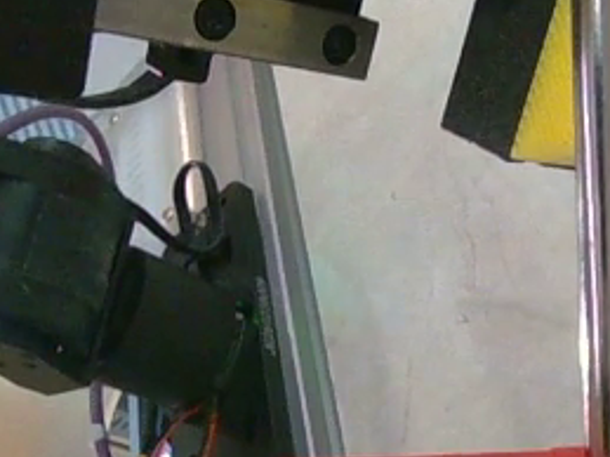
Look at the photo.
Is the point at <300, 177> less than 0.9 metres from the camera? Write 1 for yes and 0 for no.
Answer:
1
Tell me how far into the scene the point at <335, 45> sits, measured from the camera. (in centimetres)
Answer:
roughly 14.0 centimetres
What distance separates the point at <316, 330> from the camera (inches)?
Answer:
roughly 16.2 inches
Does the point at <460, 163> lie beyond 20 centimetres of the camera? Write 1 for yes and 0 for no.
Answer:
1
